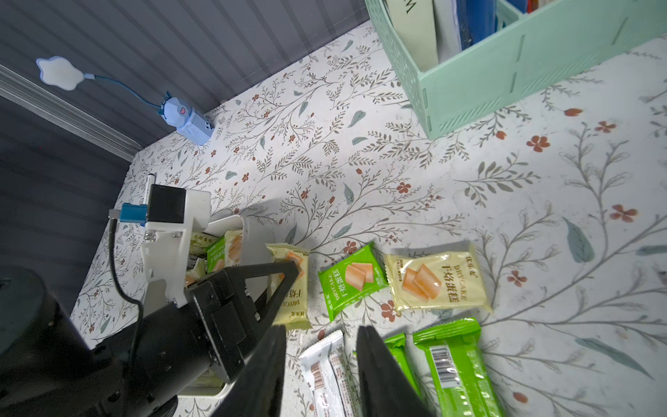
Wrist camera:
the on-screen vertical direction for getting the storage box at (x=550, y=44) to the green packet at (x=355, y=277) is down
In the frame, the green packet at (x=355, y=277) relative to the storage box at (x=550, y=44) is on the left.
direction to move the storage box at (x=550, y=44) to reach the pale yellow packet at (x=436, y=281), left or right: left
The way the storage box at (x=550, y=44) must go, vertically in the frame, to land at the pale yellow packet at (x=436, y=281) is down.
